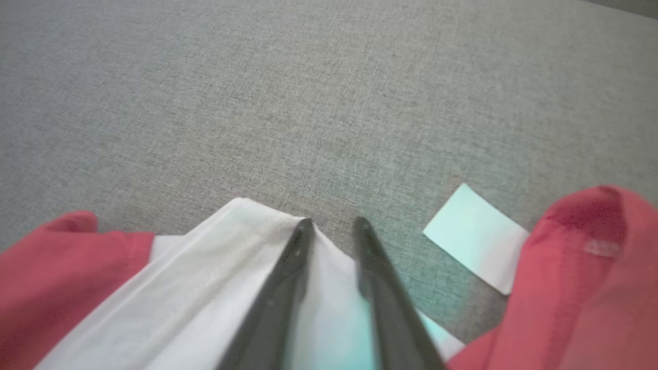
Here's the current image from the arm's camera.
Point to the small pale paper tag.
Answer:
x=475, y=238
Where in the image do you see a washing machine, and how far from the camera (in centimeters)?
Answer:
I don't see any washing machine in this image.
